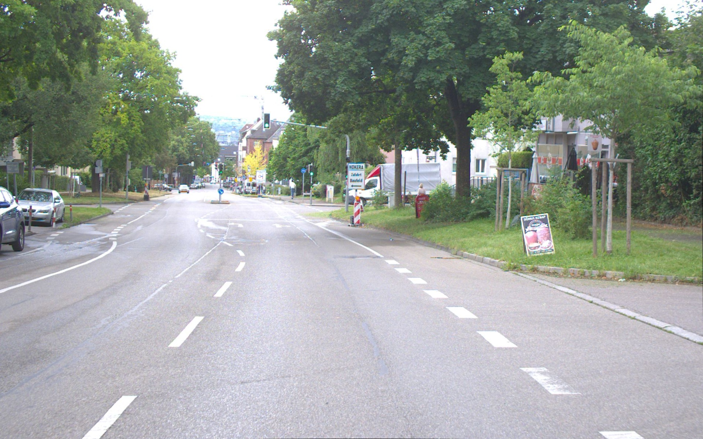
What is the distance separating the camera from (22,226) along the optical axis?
102 feet

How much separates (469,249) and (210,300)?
1443cm

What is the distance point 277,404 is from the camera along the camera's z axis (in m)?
9.34

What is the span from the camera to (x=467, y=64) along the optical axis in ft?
137

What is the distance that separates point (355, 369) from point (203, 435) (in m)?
3.18

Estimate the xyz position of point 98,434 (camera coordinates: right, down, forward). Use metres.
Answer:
(-1.63, 1.42, 8.17)

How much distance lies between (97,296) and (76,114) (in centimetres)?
3825

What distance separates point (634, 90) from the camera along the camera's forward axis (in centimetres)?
2343

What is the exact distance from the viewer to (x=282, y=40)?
143 feet

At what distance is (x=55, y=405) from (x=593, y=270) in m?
14.7

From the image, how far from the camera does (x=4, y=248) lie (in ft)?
96.4

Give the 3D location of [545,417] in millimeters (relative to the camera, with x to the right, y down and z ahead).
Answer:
(1380, 1418, 8809)

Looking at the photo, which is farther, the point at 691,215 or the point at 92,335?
the point at 691,215

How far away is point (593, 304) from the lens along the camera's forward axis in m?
17.5

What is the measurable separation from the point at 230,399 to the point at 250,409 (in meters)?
0.49

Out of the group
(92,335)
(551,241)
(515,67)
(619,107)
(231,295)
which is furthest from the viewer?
(515,67)

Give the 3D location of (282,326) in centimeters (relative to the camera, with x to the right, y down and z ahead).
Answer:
(-79, 131, 1484)

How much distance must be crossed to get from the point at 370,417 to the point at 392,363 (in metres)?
2.83

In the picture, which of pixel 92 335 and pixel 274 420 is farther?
pixel 92 335

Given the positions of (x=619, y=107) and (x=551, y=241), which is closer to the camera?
(x=619, y=107)

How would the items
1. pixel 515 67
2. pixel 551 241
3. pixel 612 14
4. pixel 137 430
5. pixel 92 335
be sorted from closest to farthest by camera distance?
1. pixel 137 430
2. pixel 92 335
3. pixel 551 241
4. pixel 515 67
5. pixel 612 14

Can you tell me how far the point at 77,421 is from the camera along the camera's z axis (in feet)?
28.0

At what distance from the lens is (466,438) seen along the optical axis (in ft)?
26.5
